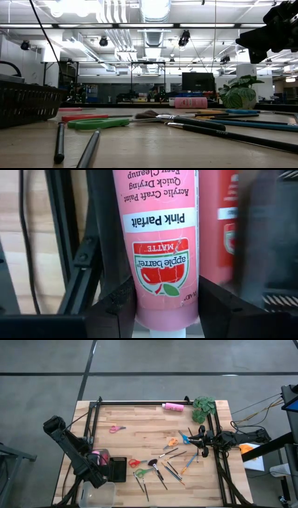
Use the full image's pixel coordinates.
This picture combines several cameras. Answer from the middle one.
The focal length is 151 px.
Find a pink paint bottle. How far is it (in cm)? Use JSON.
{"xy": [160, 240], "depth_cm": 7.1}
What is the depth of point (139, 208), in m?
0.07
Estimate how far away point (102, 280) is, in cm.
16.5
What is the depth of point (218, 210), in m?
0.12
